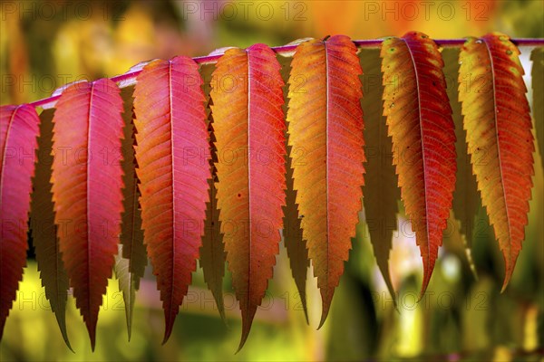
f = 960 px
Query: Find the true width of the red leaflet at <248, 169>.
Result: 2.2 cm
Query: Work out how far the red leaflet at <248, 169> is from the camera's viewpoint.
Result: 32.5 cm
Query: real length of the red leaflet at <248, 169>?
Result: 10.0 cm
